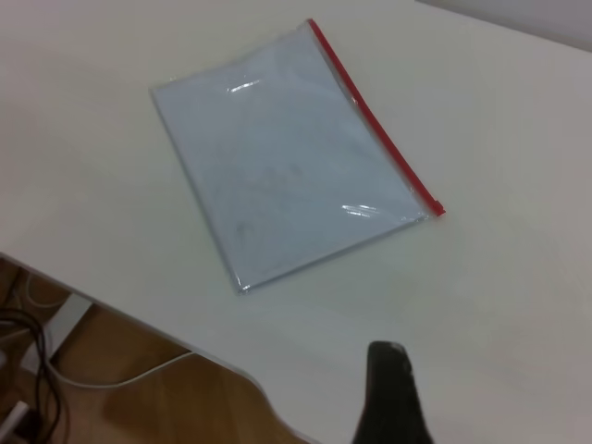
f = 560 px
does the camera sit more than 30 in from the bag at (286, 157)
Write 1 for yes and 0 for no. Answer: 0
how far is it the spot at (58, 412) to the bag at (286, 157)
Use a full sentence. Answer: The bag at (286, 157) lies at a distance from the spot at (58, 412) of about 36.5 in.
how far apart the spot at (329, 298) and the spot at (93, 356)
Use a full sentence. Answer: The straight-line distance between the spot at (329, 298) and the spot at (93, 356) is 36.8 in.
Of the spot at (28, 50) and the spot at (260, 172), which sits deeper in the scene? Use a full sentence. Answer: Comparing the spot at (260, 172) and the spot at (28, 50), the more distant object is the spot at (28, 50).
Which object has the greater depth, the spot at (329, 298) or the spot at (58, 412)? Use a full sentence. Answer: Of the spot at (329, 298) and the spot at (58, 412), the one farther from the camera is the spot at (58, 412).
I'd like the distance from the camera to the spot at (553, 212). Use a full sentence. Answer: In this image, the depth of the spot at (553, 212) is roughly 23.3 in.
